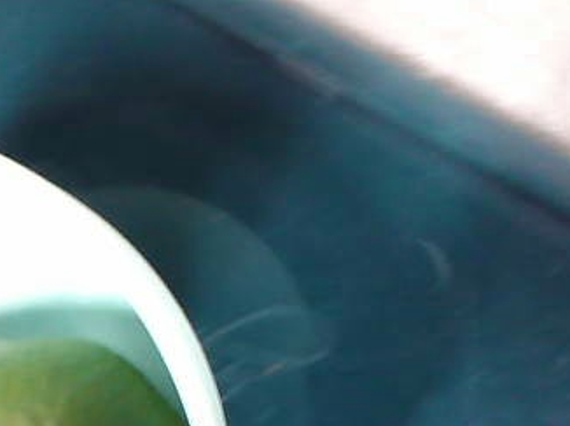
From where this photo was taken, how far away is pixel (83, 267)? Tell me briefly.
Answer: Close to 5.9 inches.
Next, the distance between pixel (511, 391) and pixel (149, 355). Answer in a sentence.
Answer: It's about 3.1 inches.
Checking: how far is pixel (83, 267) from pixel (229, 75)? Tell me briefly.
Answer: About 2.3 inches.
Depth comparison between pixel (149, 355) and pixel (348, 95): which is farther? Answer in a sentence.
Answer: Pixel (348, 95) is the farther one.
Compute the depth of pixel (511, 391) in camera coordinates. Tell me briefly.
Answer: Maybe 6.7 inches.
